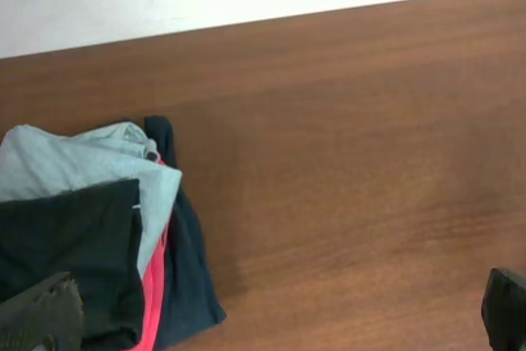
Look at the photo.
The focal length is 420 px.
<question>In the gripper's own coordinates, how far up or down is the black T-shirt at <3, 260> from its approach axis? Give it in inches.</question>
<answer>5.8 down</answer>
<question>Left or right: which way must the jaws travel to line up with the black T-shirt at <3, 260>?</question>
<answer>left</answer>
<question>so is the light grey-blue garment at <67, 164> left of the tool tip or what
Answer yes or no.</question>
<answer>Yes.</answer>
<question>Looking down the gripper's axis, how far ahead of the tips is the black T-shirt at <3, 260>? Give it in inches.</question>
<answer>6.9</answer>
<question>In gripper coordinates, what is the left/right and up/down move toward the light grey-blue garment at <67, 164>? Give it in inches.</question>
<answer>7.9 left, 4.3 down</answer>
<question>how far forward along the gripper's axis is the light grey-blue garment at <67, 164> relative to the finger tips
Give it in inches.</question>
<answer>10.3</answer>
